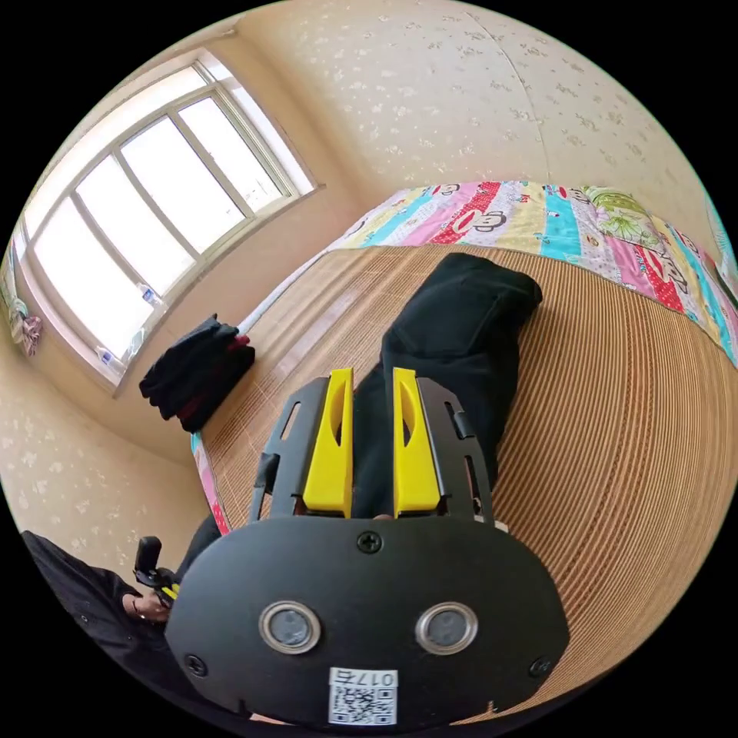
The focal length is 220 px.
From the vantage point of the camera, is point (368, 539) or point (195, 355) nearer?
point (368, 539)

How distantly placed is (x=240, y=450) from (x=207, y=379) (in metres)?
0.225

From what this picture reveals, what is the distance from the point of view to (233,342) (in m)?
0.527

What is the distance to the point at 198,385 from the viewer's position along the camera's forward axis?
1.539 ft

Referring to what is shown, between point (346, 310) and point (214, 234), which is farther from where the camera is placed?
point (214, 234)

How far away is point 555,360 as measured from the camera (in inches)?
9.56

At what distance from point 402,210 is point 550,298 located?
2.823 ft

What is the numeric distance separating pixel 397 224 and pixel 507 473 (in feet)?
2.974

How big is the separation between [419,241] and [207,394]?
0.772m

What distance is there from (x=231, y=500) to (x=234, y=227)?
1.547 meters

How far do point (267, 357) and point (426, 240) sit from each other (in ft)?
1.933

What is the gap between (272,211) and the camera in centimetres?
108.0

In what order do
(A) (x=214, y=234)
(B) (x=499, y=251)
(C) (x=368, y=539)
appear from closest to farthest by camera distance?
1. (C) (x=368, y=539)
2. (B) (x=499, y=251)
3. (A) (x=214, y=234)

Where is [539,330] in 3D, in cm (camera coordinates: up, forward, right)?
(7.4, 27.7, 27.7)

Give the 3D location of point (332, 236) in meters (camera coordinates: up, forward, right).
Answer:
(0.998, 1.337, -0.239)

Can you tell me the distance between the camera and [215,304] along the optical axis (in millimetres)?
1039

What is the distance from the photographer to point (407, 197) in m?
0.950

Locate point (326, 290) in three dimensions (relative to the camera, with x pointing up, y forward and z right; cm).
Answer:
(26.7, 63.2, -12.3)

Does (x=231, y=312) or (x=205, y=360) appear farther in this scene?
(x=231, y=312)

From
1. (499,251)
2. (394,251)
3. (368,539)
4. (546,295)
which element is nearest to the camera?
(368,539)

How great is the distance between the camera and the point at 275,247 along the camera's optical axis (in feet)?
3.757

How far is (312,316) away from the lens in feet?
1.900

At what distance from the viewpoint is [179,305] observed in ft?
2.966
